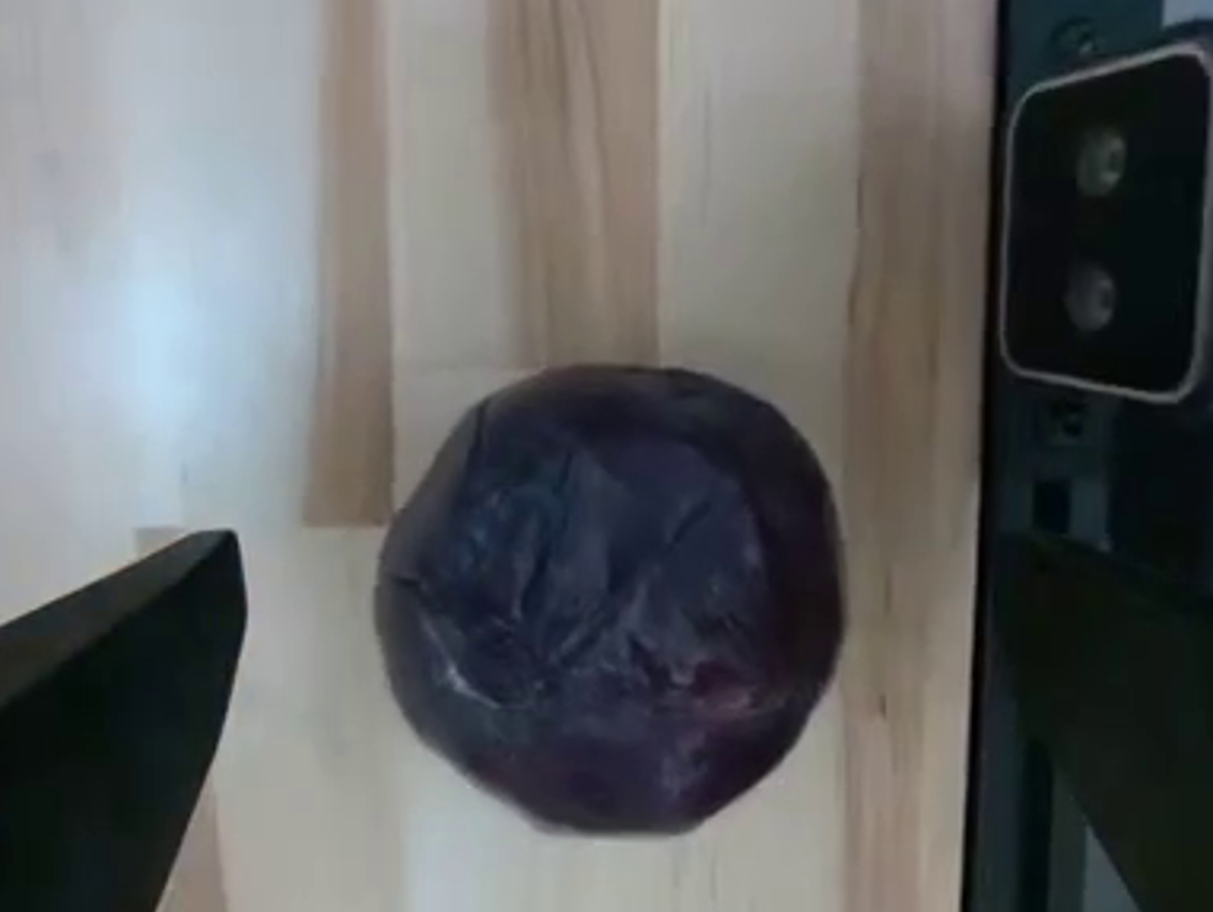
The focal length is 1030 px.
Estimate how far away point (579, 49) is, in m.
0.16
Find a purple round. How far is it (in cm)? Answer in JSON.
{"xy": [611, 595], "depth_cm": 12.0}
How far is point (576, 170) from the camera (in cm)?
16.4
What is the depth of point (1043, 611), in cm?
9.8
